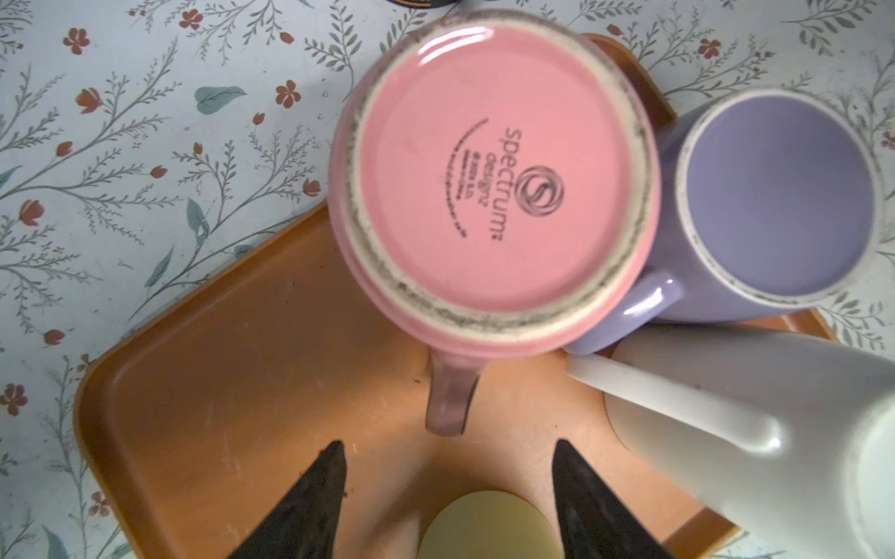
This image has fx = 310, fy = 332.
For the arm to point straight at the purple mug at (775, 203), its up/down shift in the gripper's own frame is 6.1 centimetres up.
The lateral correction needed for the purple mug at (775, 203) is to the right.
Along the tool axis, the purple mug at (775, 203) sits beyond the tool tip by 4.6 centimetres.
